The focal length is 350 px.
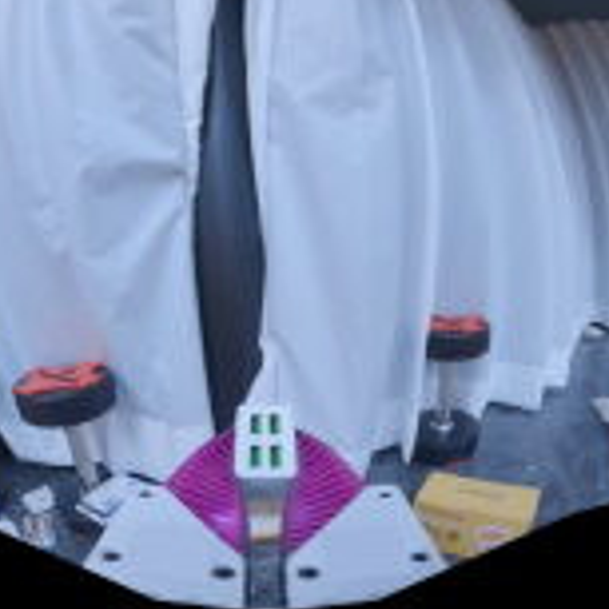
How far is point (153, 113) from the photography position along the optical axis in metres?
0.362

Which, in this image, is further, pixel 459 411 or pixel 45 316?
pixel 459 411

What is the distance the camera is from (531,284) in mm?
670

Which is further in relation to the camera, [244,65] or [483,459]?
[483,459]

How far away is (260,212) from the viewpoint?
0.459 m

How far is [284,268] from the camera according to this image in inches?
18.12

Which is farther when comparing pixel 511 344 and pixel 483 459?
pixel 511 344

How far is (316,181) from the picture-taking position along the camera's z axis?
0.421 metres

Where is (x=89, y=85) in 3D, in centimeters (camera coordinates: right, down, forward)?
(-25.5, -27.1, 30.1)

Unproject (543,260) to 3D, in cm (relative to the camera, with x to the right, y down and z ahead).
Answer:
(54.3, -9.3, 64.0)

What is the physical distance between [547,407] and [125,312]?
945 millimetres

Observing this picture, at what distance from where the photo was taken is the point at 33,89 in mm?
275

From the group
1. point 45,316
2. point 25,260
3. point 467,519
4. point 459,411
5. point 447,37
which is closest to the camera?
point 467,519

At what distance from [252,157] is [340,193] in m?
0.132

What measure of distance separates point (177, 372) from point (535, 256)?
0.752 meters

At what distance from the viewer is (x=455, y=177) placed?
0.596 metres

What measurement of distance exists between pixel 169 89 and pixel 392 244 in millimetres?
365

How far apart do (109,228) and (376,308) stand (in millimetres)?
353

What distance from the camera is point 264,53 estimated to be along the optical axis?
0.384 metres

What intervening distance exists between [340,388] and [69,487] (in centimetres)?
49.1

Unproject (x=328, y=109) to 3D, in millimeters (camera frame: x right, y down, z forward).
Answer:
(36, -248, 396)

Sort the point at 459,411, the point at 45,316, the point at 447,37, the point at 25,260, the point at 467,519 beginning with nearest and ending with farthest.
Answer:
the point at 467,519, the point at 25,260, the point at 45,316, the point at 447,37, the point at 459,411

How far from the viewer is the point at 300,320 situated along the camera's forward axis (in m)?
0.463
